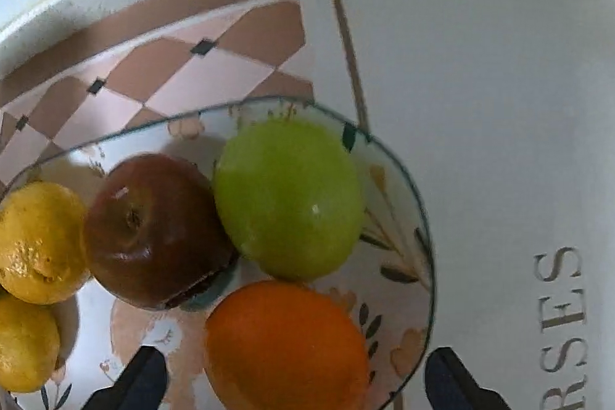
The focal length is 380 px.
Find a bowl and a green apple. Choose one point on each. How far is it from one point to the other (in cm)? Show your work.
Bowl: at (383, 285), depth ≈ 15.8 cm
Green apple: at (288, 193), depth ≈ 12.3 cm
Difference across the image ≈ 5.2 cm
Depth difference = 15.8 − 12.3 = 3.5 cm
Straight-line distance = √(difference across the image² + depth difference²) = √(5.2² + 3.5²) = 6.3 cm
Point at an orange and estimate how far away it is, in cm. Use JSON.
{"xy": [288, 360], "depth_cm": 11.2}
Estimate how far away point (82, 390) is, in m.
0.190
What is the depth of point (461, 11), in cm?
17.5
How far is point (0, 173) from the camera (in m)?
0.238
